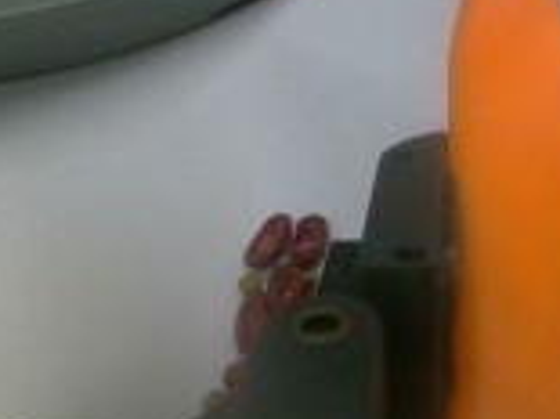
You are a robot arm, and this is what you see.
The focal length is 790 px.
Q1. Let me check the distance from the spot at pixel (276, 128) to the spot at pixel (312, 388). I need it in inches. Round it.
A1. 6 inches

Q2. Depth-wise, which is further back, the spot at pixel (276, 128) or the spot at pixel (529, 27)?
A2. the spot at pixel (276, 128)

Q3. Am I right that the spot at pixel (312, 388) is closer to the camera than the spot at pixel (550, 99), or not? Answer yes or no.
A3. yes

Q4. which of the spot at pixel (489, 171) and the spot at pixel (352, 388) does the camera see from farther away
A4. the spot at pixel (489, 171)

